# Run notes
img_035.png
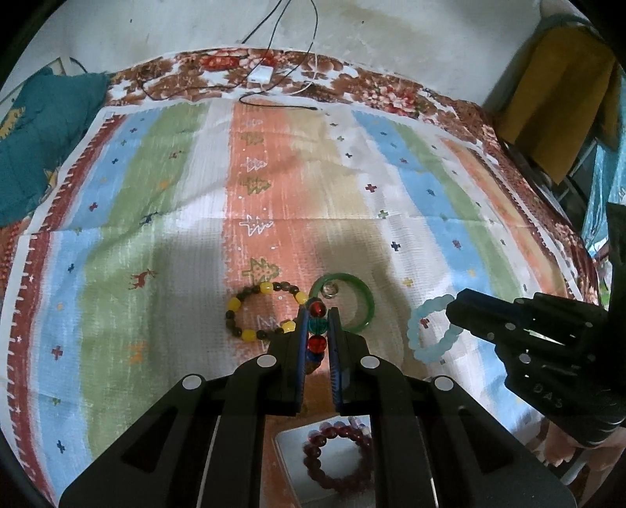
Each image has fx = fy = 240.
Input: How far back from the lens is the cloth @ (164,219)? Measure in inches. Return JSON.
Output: {"value_in": 9.9}
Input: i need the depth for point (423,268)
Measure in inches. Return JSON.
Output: {"value_in": 12.7}
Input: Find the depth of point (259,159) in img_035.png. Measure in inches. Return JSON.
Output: {"value_in": 14.6}
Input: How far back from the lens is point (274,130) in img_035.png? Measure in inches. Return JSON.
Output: {"value_in": 16.8}
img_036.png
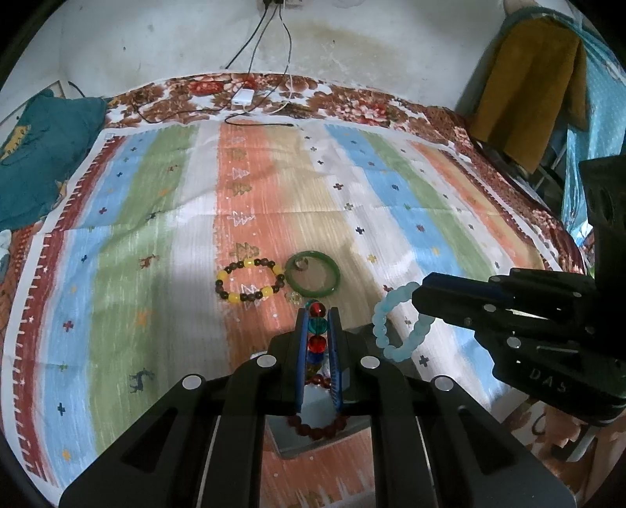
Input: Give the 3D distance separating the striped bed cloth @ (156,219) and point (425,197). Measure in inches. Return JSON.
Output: {"value_in": 21.8}
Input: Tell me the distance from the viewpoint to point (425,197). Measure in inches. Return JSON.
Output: {"value_in": 20.7}
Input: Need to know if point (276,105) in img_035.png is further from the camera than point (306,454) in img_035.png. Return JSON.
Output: {"value": true}
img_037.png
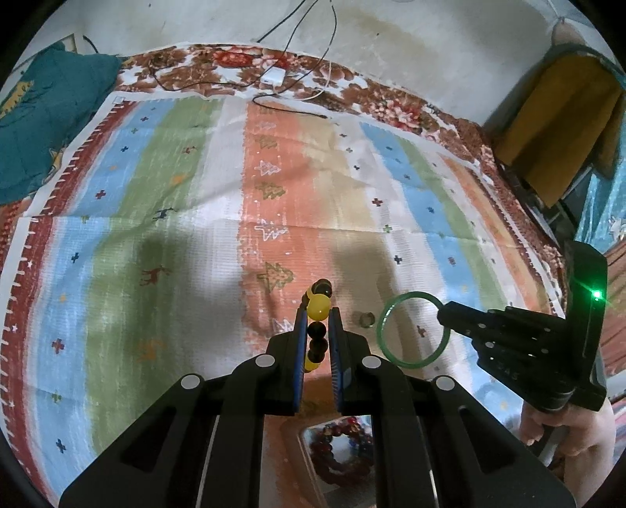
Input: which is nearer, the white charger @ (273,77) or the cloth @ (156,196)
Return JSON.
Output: {"value": "cloth"}
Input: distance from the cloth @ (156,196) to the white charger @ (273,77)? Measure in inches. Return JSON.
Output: {"value_in": 22.9}
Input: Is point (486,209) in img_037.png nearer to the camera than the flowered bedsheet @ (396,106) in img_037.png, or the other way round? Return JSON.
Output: {"value": "point (486,209) in img_037.png"}
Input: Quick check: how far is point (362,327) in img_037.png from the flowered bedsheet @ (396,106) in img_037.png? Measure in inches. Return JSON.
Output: {"value_in": 33.6}
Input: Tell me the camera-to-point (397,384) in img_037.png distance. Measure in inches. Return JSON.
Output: {"value_in": 2.5}
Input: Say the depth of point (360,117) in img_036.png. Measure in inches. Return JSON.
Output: {"value_in": 30.9}
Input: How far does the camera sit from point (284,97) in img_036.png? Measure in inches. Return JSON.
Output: {"value_in": 28.6}
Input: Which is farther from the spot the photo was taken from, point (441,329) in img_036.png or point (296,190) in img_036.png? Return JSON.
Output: {"value": "point (296,190) in img_036.png"}
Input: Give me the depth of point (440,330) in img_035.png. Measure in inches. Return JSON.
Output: {"value_in": 10.7}
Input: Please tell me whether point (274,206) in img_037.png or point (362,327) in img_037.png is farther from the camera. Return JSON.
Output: {"value": "point (274,206) in img_037.png"}
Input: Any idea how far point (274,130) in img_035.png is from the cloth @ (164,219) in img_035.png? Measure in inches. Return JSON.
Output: {"value_in": 11.4}
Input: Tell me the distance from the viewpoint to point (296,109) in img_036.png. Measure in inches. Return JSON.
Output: {"value_in": 27.5}
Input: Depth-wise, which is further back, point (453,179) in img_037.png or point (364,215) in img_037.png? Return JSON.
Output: {"value": "point (453,179) in img_037.png"}
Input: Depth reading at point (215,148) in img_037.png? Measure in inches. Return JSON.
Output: {"value_in": 14.1}
